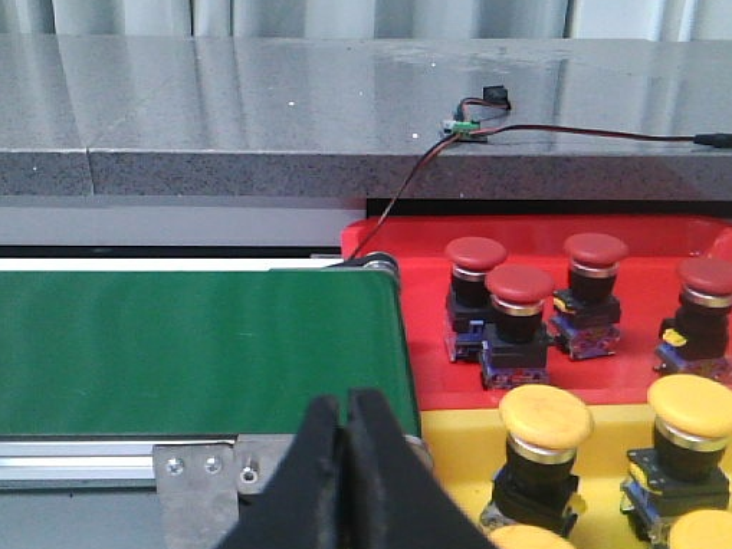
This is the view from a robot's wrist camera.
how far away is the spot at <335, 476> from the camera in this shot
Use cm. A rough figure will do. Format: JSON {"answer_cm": 9}
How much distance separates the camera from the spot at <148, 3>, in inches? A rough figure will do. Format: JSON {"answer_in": 43}
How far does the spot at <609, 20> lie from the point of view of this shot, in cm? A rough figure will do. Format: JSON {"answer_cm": 115}
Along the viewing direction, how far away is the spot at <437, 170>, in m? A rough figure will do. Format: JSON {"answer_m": 0.56}
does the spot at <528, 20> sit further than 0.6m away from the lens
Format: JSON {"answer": true}
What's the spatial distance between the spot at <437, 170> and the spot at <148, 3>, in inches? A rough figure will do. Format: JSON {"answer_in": 30}
